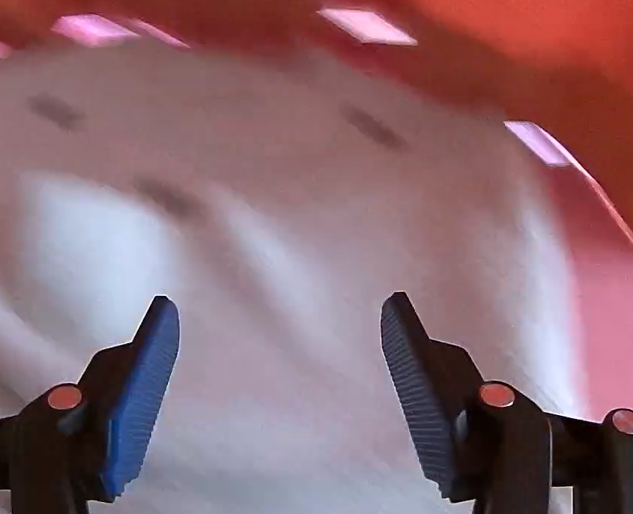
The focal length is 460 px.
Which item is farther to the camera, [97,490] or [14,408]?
[14,408]

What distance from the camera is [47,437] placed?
6.8 cm

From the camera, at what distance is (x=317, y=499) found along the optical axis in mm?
181

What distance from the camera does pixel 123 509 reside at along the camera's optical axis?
170mm

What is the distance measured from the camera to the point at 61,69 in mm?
286

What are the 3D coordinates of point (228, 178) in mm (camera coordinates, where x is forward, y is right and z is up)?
(265, -51, 45)

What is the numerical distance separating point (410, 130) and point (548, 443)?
249 mm

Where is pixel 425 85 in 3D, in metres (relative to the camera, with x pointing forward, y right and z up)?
(0.309, 0.079, 0.120)

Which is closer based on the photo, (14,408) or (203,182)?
(14,408)

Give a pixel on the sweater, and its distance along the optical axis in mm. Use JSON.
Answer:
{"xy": [278, 228], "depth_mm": 249}

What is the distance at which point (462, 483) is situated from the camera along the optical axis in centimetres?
7.6

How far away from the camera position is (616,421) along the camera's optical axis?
0.077 meters

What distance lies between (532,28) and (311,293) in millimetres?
207

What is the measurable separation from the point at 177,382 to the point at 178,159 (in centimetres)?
13.6

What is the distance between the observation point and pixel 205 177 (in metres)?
0.264

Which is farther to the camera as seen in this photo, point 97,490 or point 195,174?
point 195,174

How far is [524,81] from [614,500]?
0.277 m

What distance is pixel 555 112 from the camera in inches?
11.00
